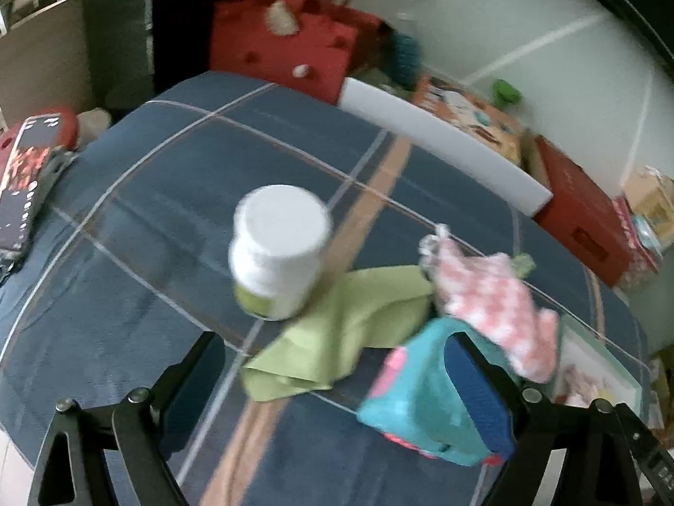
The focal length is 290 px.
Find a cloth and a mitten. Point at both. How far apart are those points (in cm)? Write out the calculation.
Cloth: at (340, 331), depth ≈ 21.8 cm
Mitten: at (490, 304), depth ≈ 16.1 cm
Offset in the image plane ≈ 9.6 cm
Depth offset = 21.8 − 16.1 = 5.7 cm
Straight-line distance = √(offset in the image plane² + depth offset²) = √(9.6² + 5.7²) = 11.2 cm
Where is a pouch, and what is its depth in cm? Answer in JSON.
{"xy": [421, 408], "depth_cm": 13.4}
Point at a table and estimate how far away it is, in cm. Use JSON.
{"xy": [155, 195], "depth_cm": 24.7}
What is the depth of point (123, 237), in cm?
21.8
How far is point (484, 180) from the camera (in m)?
0.44
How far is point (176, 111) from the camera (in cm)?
32.0
